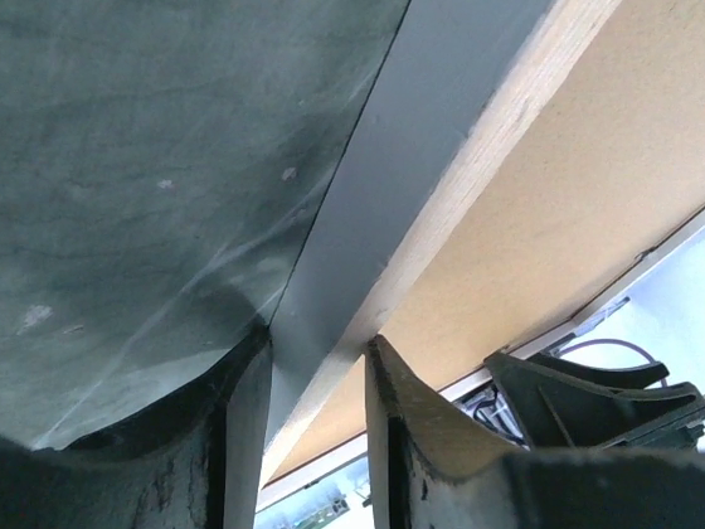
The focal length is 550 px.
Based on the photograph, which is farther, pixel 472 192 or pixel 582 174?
pixel 582 174

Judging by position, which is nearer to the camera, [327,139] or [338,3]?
[338,3]

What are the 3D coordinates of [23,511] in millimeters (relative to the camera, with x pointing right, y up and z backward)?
(-23, -17, -36)

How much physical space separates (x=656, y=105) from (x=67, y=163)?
0.159 m

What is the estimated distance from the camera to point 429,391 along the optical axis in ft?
0.329

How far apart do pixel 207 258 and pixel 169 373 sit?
0.047m

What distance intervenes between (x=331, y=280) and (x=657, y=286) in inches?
32.26

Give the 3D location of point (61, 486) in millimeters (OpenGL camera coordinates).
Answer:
(-23, -17, -41)

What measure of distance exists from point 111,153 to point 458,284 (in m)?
0.157

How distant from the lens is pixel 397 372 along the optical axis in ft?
0.360

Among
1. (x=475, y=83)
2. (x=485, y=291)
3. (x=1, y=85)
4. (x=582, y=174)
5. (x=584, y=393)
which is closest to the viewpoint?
(x=1, y=85)

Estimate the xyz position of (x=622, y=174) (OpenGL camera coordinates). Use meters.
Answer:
(0.100, 0.033, -0.204)

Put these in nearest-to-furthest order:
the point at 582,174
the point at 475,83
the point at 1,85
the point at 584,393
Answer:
the point at 1,85 → the point at 475,83 → the point at 582,174 → the point at 584,393

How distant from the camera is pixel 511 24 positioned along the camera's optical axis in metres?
0.070

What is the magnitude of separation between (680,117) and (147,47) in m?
0.182

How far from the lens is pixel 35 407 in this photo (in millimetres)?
114

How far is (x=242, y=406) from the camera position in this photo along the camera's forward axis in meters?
0.102

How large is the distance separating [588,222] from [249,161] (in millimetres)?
192

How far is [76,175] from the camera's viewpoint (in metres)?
0.071

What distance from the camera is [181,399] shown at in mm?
93

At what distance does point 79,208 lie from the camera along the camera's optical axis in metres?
0.076

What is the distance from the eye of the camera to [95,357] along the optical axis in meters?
0.111
